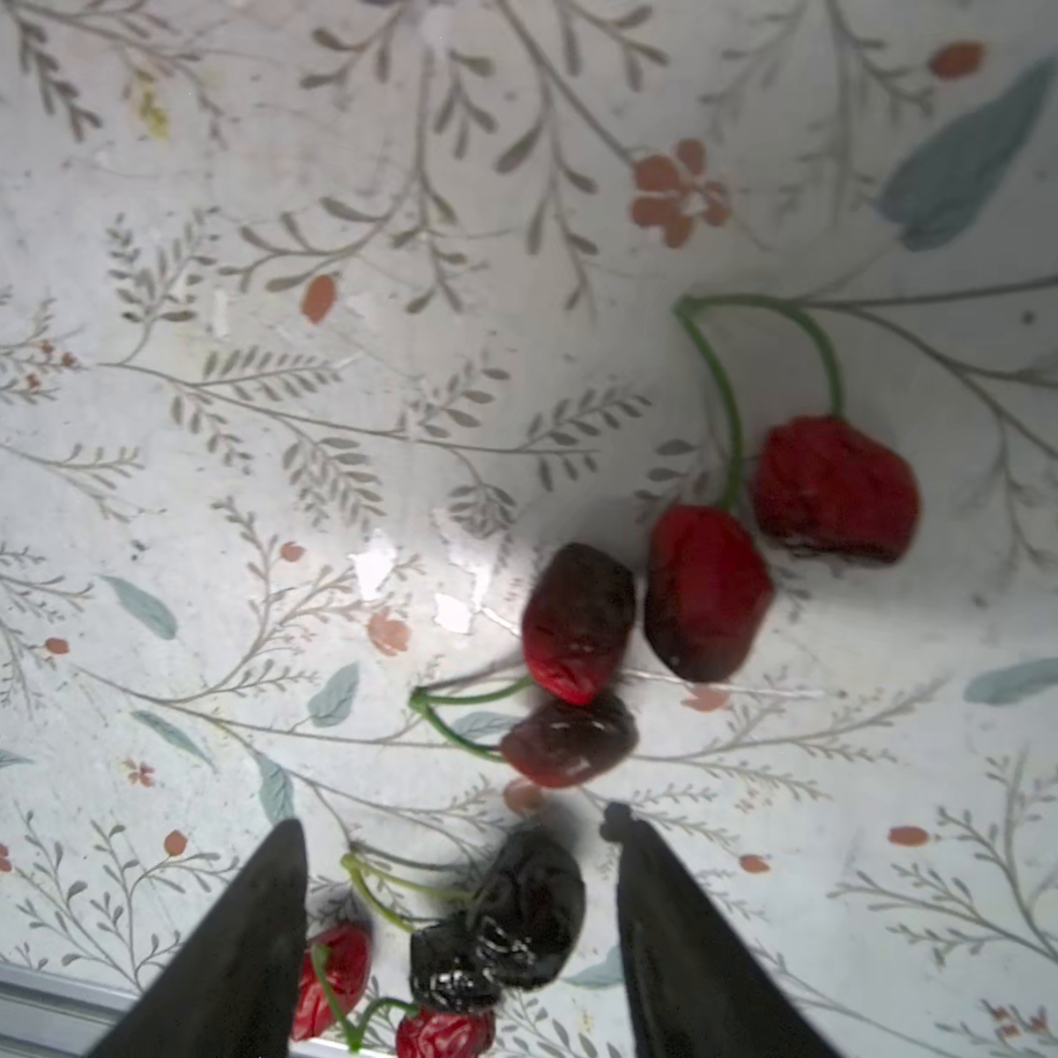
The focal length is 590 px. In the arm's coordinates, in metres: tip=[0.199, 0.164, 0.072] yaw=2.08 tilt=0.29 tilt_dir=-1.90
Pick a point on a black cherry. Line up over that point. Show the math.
Black cherry: at (503, 926)
Spot straight below the gripper: (506, 660)
Gap right in the picture ~ 0.003 m
Gap up in the picture ~ -0.051 m
Picture right, in the arm's axes = (cos(yaw), sin(yaw)) = (cos(2.08), sin(2.08)) = (-0.487, 0.873)
Picture up, in the arm's axes = (-sin(yaw), cos(yaw)) = (-0.873, -0.487)
Move = gap right * picture right + gap up * picture up = 0.003 * (-0.487, 0.873) + (-0.051) * (-0.873, -0.487) = (0.043, 0.027) m
Target = tip + move = (0.199, 0.164) + (0.043, 0.027) = (0.242, 0.191) m
Length of the move = sqrt(0.043**2 + 0.027**2) = 0.051 m
Already lined up (within 0.02 m)? 0.051 >= 0.02, so no
